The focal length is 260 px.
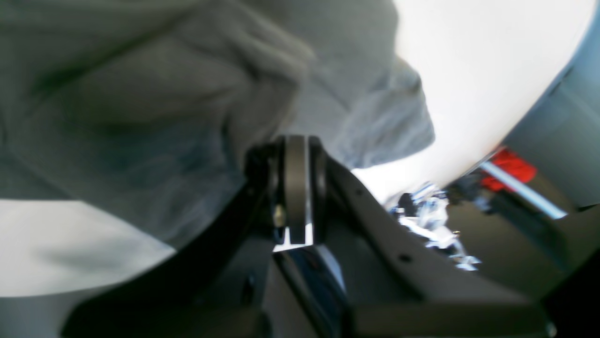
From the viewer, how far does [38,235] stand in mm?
122

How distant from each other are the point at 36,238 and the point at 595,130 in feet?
3.98

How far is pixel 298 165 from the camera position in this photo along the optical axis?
0.09 metres

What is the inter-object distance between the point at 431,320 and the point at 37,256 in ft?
0.60

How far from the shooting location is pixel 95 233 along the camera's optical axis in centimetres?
14.4

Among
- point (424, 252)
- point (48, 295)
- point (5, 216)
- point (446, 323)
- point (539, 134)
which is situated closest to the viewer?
point (446, 323)

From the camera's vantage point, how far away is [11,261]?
0.12 metres

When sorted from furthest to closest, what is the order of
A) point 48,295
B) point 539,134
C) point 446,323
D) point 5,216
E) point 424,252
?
point 539,134 > point 48,295 > point 5,216 > point 424,252 > point 446,323

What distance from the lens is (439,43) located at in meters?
0.20

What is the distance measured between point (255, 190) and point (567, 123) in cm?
117.3

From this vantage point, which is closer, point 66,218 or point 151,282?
point 151,282

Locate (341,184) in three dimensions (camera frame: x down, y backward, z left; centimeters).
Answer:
(0.5, -8.4, -1.3)

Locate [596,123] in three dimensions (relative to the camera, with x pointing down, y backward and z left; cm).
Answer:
(-13.7, -74.3, -87.7)

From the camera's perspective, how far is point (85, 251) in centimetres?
15.1

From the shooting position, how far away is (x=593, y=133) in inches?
30.33

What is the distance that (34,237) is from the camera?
0.400ft

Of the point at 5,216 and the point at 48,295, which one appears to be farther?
the point at 48,295

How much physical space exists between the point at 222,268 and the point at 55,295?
191mm

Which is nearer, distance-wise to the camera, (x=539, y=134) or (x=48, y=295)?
(x=48, y=295)

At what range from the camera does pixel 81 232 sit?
0.448ft

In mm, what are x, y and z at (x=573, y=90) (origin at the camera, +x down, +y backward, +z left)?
(-237, -762, -823)

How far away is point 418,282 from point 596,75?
103.2cm
